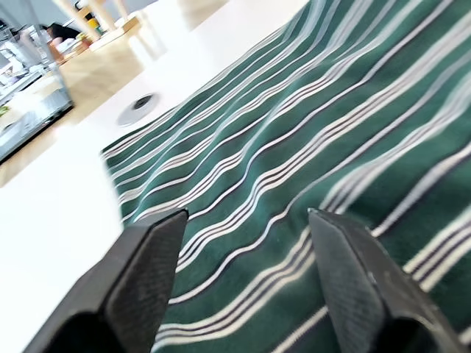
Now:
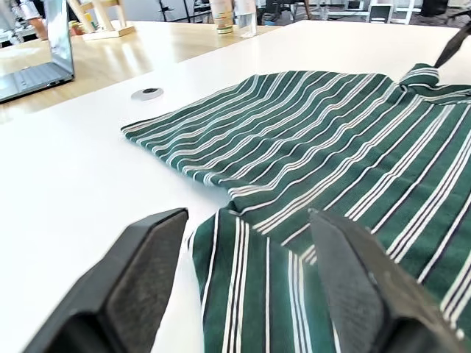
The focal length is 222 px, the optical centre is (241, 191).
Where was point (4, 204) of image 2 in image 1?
out of view
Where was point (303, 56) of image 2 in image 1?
out of view
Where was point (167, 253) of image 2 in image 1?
on the gripper
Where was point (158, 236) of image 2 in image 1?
on the gripper
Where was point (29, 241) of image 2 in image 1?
out of view
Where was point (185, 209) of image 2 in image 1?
on the gripper
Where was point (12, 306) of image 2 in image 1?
out of view
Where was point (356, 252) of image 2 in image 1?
on the gripper
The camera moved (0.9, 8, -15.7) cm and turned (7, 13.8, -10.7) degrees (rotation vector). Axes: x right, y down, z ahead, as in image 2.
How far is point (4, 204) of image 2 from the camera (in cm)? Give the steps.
Same point in image 1: out of view, so can't triangulate
Depth by eye ~ 21.9 cm
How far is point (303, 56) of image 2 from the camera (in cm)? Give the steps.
Same point in image 1: out of view, so can't triangulate
Depth by eye ~ 47.4 cm
